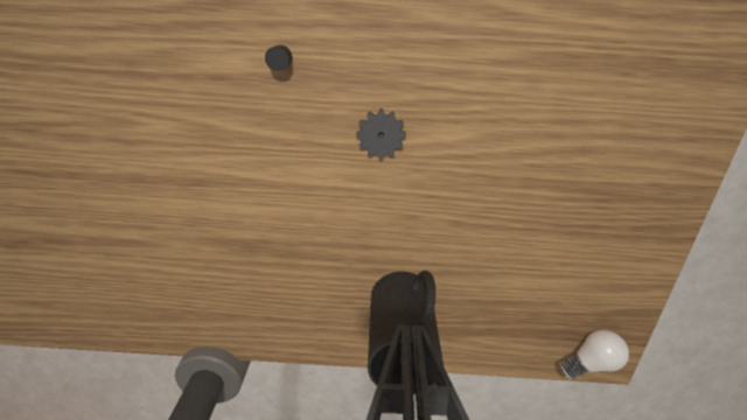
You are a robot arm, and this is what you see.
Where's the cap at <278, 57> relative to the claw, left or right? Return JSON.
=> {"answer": "left"}
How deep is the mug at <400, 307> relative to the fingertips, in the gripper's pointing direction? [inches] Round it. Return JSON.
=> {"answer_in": 9}
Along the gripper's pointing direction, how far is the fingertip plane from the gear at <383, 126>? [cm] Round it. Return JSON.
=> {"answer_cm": 29}
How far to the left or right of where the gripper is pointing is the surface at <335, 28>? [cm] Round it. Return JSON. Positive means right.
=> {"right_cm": -6}
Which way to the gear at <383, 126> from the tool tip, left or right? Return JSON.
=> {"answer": "left"}
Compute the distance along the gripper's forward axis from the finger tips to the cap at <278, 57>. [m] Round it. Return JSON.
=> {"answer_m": 0.28}
